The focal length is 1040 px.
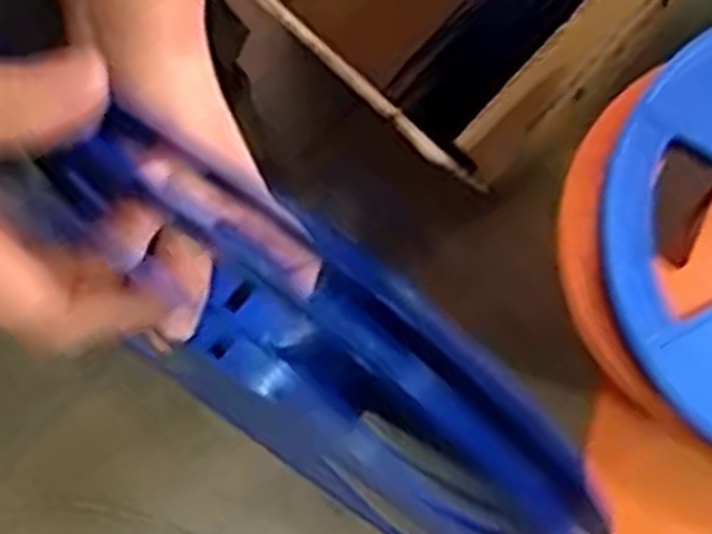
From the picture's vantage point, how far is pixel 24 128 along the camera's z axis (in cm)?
30.5

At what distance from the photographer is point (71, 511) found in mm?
1179

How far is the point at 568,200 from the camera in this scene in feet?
2.216

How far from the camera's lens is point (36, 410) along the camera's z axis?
47.34 inches

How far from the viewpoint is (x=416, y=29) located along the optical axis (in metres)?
1.544

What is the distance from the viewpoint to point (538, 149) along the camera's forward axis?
1059mm

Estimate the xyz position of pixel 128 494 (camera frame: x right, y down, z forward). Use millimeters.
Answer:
(-250, 254, 1180)

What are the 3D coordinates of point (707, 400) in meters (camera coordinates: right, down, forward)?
(0.220, 0.084, 0.638)

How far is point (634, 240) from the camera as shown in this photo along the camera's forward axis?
0.664 meters

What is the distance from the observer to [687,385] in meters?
0.642

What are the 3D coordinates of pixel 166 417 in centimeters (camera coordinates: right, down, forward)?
(-21.2, 17.2, 120.3)

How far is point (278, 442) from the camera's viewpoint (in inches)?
22.98
